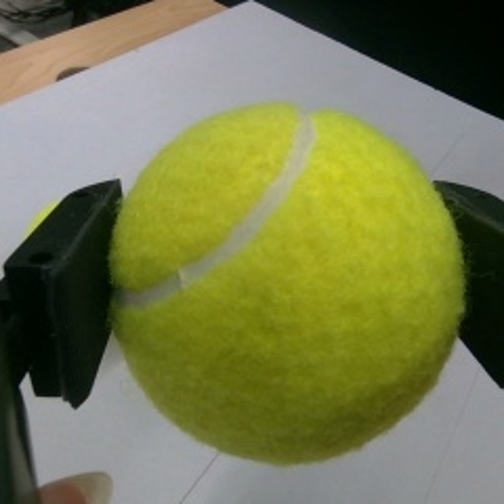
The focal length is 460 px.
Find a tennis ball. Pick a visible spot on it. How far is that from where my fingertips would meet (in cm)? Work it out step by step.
Where the fingertips would meet: at (265, 232), depth ≈ 10.8 cm
Tennis ball: at (286, 253), depth ≈ 7.1 cm
Forward = object depth - fingertip depth = 7.1 - 10.8 = -3.7 cm
Right of the fingertips ≈ 0.2 cm
Down from the fingertips ≈ 0.5 cm
Total distance = sqrt(forward^2 + right^2 + down^2) = sqrt((-3.7)^2 + 0.2^2 + 0.5^2) = 3.7 cm
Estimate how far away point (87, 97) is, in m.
0.39
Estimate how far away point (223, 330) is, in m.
0.07
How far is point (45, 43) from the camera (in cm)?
47.5
